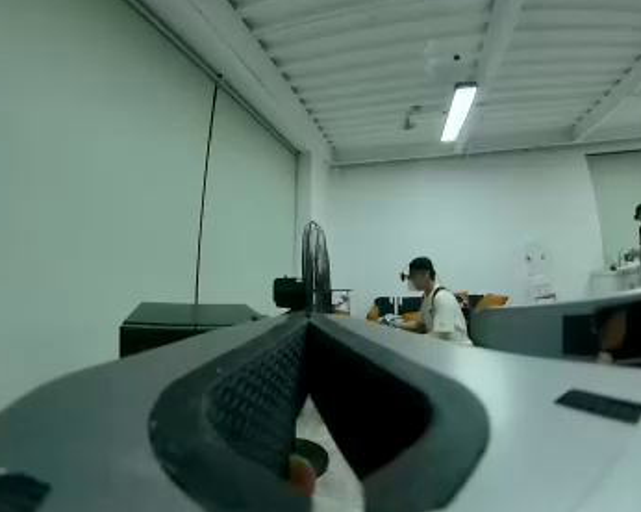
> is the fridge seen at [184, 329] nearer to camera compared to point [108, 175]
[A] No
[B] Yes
B
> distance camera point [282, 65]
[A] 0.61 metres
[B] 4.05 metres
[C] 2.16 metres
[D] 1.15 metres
C
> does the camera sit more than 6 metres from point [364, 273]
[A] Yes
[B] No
B
